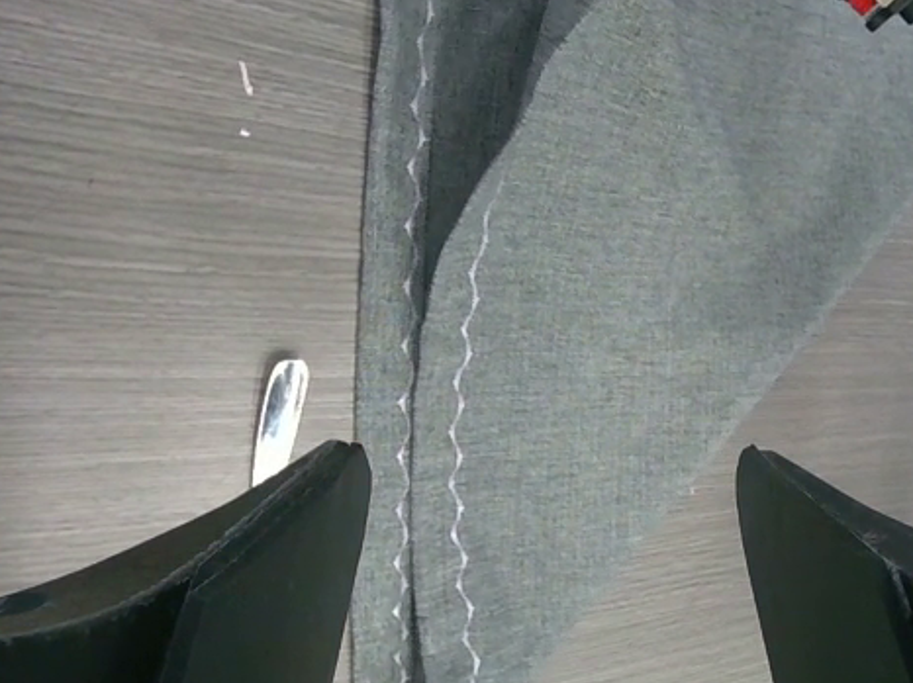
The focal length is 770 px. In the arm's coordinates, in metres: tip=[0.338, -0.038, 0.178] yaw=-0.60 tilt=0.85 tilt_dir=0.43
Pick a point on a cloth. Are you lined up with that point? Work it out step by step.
Cloth: pixel (647, 145)
Spot straight below the gripper: (331, 345)
Offset right in the picture ≈ 0.142 m
Offset up in the picture ≈ 0.080 m
Picture right, in the arm's axes = (cos(yaw), sin(yaw)) = (cos(-0.60), sin(-0.60)) = (0.825, -0.565)
Picture up, in the arm's axes = (-sin(yaw), cos(yaw)) = (0.565, 0.825)
Move = offset right × picture right + offset up × picture up = 0.142 × (0.825, -0.565) + 0.080 × (0.565, 0.825) = (0.162, -0.014) m
Target = tip + move = (0.338, -0.038) + (0.162, -0.014) = (0.500, -0.052) m
Length of the move = √(0.162² + (-0.014)²) = 0.163 m
Lined up (within 0.02 m)? 0.163 ≥ 0.02, so no
